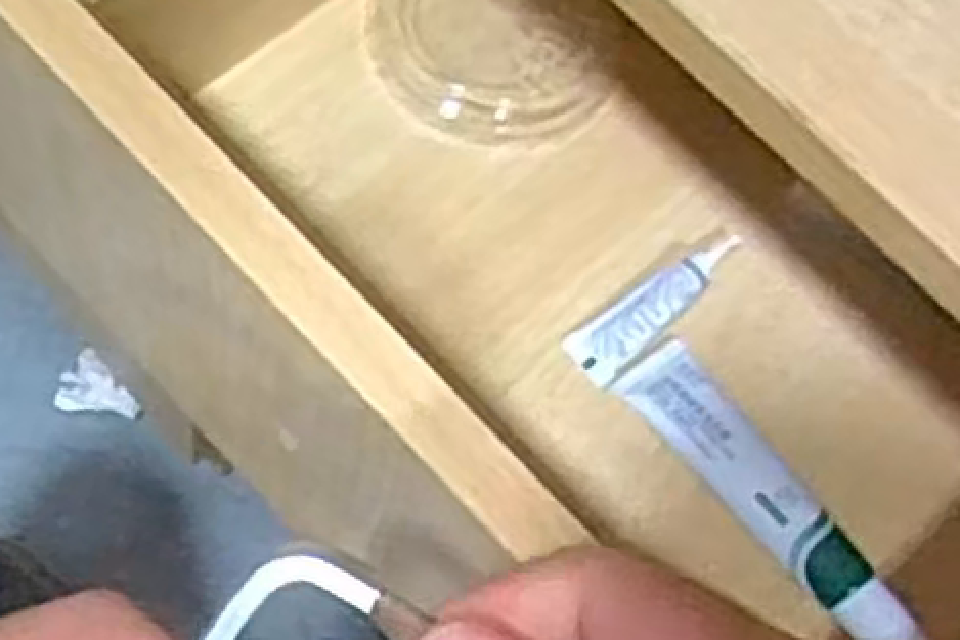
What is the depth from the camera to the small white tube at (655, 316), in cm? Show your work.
Edges: (578, 369), (733, 233)
Physical size across the line of sight ≈ 6.7 cm
Apparent size = √((733 - 578)² + (369 - 233)²) = 206 px
Focal length ≈ 1430 px
Distance = focal length × physical size / apparent size = 1430 × 6.7 / 206 = 46.5 cm
